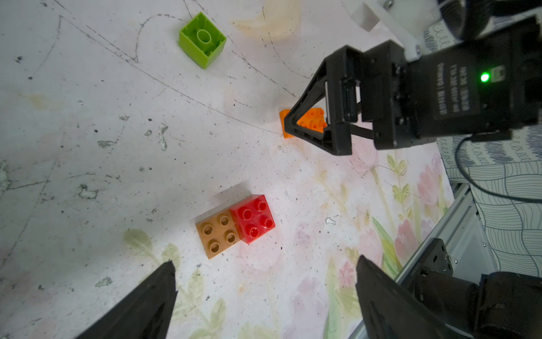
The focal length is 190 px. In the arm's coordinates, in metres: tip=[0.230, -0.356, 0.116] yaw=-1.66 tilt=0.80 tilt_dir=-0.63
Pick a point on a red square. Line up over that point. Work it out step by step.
Red square: at (251, 213)
Spot straight below the gripper: (221, 241)
Error right in the image ≈ 0.020 m
Error up in the image ≈ 0.024 m
Image right, in the arm's axes = (cos(yaw), sin(yaw)) = (cos(-1.66), sin(-1.66)) = (-0.089, -0.996)
Image up, in the arm's axes = (-sin(yaw), cos(yaw)) = (0.996, -0.089)
Move = error right * image right + error up * image up = 0.020 * (-0.089, -0.996) + 0.024 * (0.996, -0.089) = (0.022, -0.022) m
New position = tip + move = (0.230, -0.356) + (0.022, -0.022) = (0.252, -0.378) m
Distance to move = sqrt(0.022^2 + (-0.022)^2) = 0.031 m
Lined up to begin with (within 0.02 m)? 0.031 >= 0.02, so no
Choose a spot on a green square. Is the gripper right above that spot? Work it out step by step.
Green square: at (202, 41)
Spot straight below the gripper: (221, 241)
Error right in the image ≈ -0.029 m
Error up in the image ≈ 0.172 m
Image right, in the arm's axes = (cos(yaw), sin(yaw)) = (cos(-1.66), sin(-1.66)) = (-0.089, -0.996)
Image up, in the arm's axes = (-sin(yaw), cos(yaw)) = (0.996, -0.089)
Move = error right * image right + error up * image up = -0.029 * (-0.089, -0.996) + 0.172 * (0.996, -0.089) = (0.174, 0.014) m
New position = tip + move = (0.230, -0.356) + (0.174, 0.014) = (0.404, -0.342) m
Distance to move = sqrt(0.174^2 + 0.014^2) = 0.175 m
Lined up (within 0.02 m)? 0.175 >= 0.02, so no
